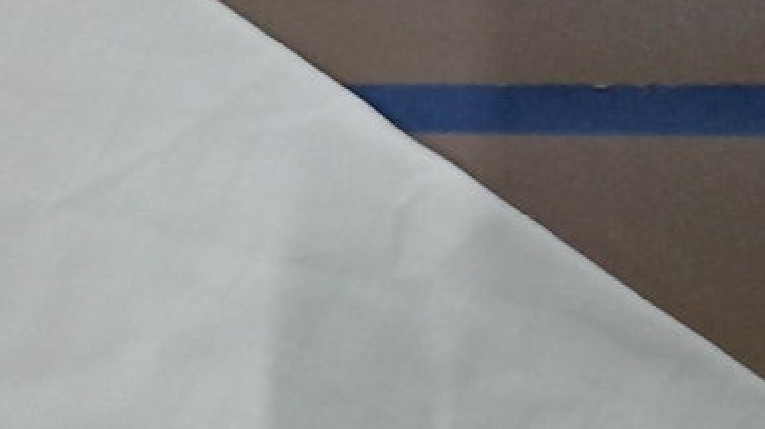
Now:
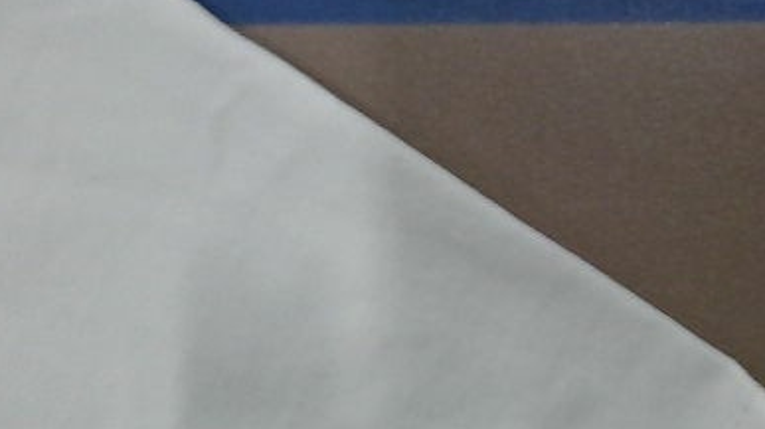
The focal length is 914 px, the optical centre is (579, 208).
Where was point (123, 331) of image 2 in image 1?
[316, 389]
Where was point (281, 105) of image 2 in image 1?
[452, 202]
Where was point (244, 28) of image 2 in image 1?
[422, 138]
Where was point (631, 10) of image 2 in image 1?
[751, 126]
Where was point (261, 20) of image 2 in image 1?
[435, 131]
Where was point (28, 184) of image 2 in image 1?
[240, 264]
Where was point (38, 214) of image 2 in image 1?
[248, 289]
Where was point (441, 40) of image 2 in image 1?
[587, 149]
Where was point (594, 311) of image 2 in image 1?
[716, 384]
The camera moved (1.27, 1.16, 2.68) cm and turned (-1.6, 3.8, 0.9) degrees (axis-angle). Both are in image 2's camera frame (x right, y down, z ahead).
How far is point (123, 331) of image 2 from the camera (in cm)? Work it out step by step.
Match in image 1: (316, 389)
Lens distortion: small
With the camera's turn undone = (316, 389) rotated by (1.6, -3.8, -0.9) degrees = (253, 371)
Disparity in x = 253 − 123 = 130 px
Pixels from centre = 253 − 579 = -326 px
Depth = (focal length × move right − pixels from centre × move ahead) ÷ disparity = (914 × 1.27 − (-326) × 2.68) ÷ 130 = (1160.78 − (-873.68)) ÷ 130 = 2034.46 ÷ 130 = 15.6 cm
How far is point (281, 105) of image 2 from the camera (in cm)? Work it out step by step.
Match in image 1: (452, 202)
Lens distortion: small
With the camera's turn undone = (452, 202) rotated by (1.6, -3.8, -0.9) degrees = (389, 179)
Disparity in x = 389 − 281 = 108 px
Pixels from centre = 389 − 579 = -190 px
Depth = (focal length × move right − pixels from centre × move ahead) ÷ disparity = (914 × 1.27 − (-190) × 2.68) ÷ 108 = (1160.78 − (-509.2)) ÷ 108 = 1669.98 ÷ 108 = 15.5 cm
